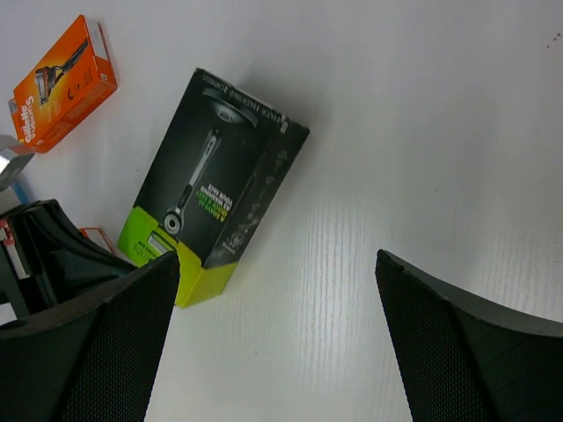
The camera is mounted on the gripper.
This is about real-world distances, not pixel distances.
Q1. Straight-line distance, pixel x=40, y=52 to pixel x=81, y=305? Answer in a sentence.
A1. distance from pixel x=40, y=52 to pixel x=81, y=305 is roughly 57.7 centimetres

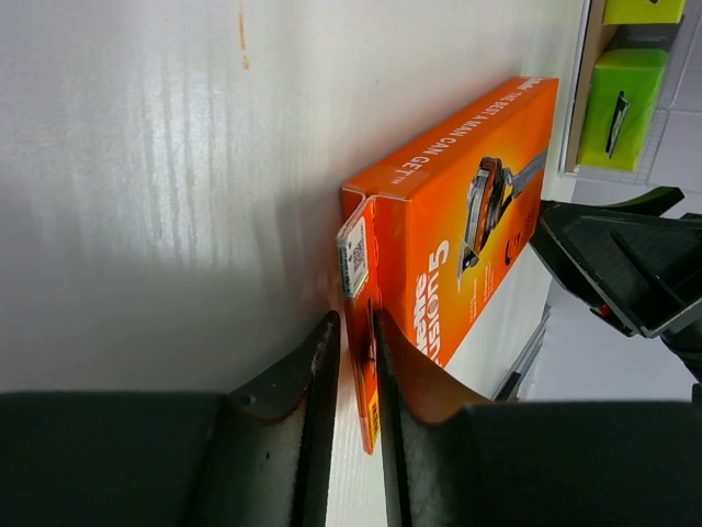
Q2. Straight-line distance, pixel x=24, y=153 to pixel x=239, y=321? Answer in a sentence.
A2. distance from pixel x=24, y=153 to pixel x=239, y=321 is roughly 6.2 centimetres

